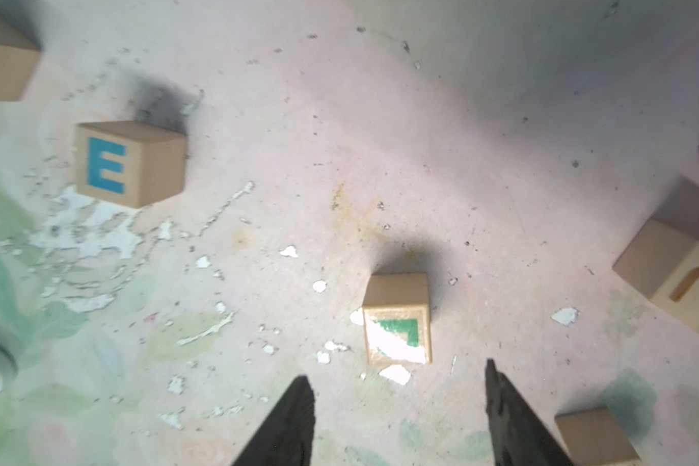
> tcp to the light-wood letter block near (669,265) along the approach axis, how far
[centimeters]
5.5 cm.
> How far should you strafe to line up with the light-wood letter block near (669,265) (centimeters)?
Right 11.6 cm.
